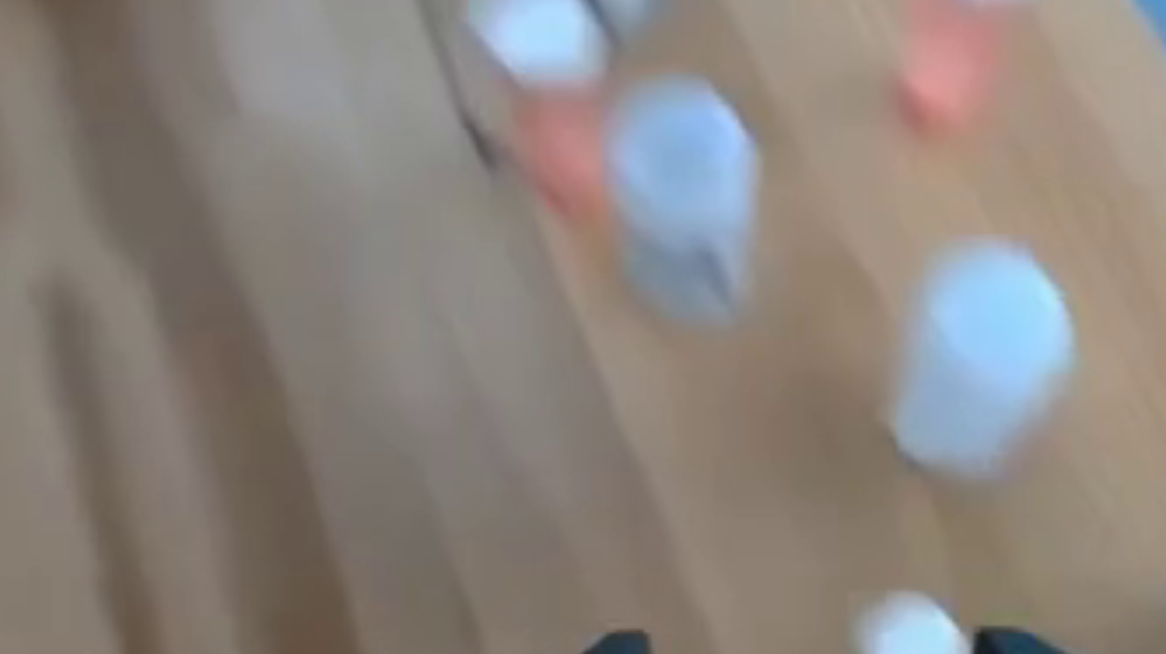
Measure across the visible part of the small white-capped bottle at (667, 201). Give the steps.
True size ≈ 3.3 cm
Edge pixels: (614, 201), (754, 201)
Apparent size = 754 − 614 = 140 px
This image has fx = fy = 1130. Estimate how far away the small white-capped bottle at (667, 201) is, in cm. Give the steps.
Depth = focal length × true size / apparent size = 1130 × 3.3 / 140 = 26.6 cm
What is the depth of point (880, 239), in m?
0.313
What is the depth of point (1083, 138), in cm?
32.3
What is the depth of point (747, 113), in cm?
32.5
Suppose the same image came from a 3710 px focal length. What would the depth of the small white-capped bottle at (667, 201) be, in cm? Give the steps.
Depth = focal length × true size / apparent size = 3710 × 3.3 / 140 = 87.5 cm
